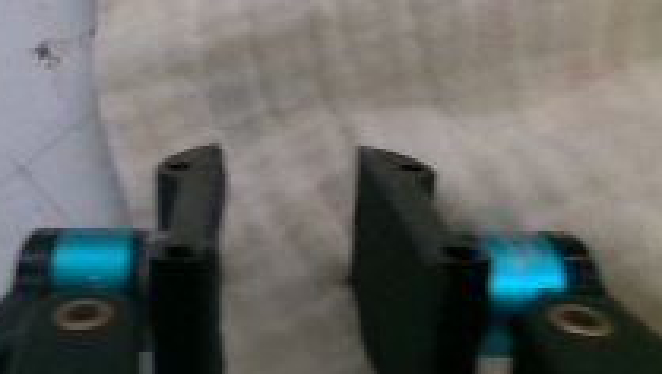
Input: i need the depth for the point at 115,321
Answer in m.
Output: 0.066
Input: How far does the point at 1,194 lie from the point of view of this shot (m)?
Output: 0.113
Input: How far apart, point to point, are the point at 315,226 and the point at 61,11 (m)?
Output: 0.074
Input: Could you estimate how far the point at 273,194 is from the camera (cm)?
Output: 10.0
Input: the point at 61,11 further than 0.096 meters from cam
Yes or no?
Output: Yes.
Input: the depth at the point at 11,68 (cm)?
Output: 12.5
